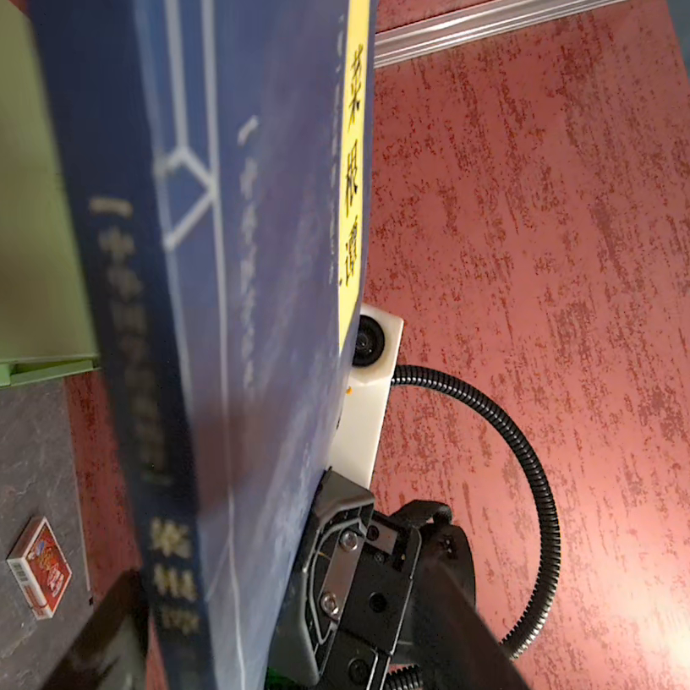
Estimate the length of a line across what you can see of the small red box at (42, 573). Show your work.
Physical span ≈ 10.4 cm
Edges: (22, 530), (59, 608)
Apparent span = sqrt((59 - 22)^2 + (608 - 530)^2) = 86 px
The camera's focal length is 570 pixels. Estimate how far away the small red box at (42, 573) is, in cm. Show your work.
Depth = focal length * physical span / apparent span = 570 * 10.4 / 86 = 68.9 cm
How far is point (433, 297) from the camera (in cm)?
81.3
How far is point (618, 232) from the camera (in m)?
0.778
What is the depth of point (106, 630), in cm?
7.8
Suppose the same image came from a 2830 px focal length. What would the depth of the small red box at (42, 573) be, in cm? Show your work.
Depth = focal length * physical span / apparent span = 2830 * 10.4 / 86 = 342.2 cm
